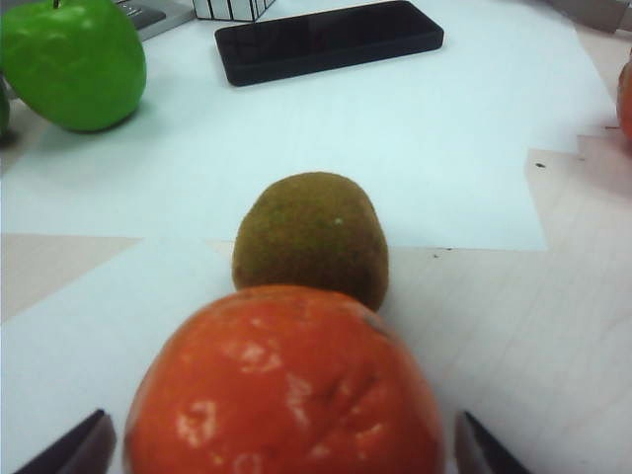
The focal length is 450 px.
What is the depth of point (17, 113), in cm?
31.5
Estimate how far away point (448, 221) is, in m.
0.219
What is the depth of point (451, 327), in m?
0.179
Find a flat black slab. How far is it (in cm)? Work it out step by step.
Pixel: (329, 39)
Edges: (221, 58), (431, 18)
Size in pixels = √((431 − 221)² + (58 − 18)²) = 214 px
Physical size ≈ 16.7 cm
Distance from the camera = focal length × physical size ÷ size in pixels = 450 × 16.7 ÷ 214 = 35.1 cm
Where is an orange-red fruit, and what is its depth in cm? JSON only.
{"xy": [285, 390], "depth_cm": 8.1}
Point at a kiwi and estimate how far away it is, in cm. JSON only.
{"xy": [312, 240], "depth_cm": 14.6}
